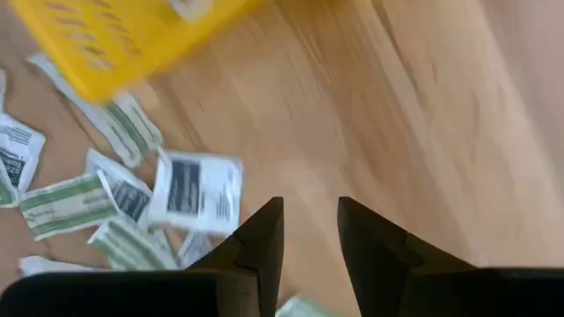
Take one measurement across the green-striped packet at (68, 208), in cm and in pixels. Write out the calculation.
Physical size ≈ 3.4 cm
Edge pixels: (60, 182), (75, 230)
Size in pixels = √((75 − 60)² + (230 − 182)²) = 50 px
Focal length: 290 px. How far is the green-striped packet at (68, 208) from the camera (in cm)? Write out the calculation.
Distance from the camera = focal length × physical size ÷ size in pixels = 290 × 3.4 ÷ 50 = 19.7 cm
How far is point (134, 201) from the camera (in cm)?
18.8
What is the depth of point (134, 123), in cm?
17.8
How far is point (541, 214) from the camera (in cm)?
16.4
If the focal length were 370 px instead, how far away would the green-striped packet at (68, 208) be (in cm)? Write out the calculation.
Distance from the camera = focal length × physical size ÷ size in pixels = 370 × 3.4 ÷ 50 = 25.2 cm
